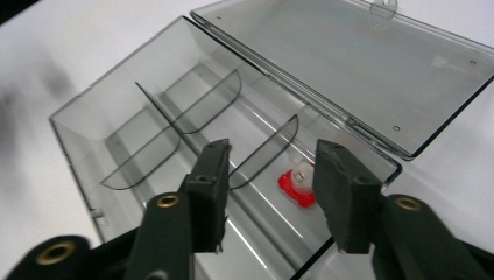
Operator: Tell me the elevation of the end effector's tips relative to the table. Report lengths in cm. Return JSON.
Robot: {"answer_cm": 5.4}
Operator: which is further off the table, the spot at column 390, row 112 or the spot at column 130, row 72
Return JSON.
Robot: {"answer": "spot at column 130, row 72"}
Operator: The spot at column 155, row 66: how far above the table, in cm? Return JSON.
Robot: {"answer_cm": 2.8}
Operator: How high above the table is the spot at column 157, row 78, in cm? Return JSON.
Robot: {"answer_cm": 1.8}
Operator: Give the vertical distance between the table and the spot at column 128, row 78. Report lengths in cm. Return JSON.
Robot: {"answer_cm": 3.5}
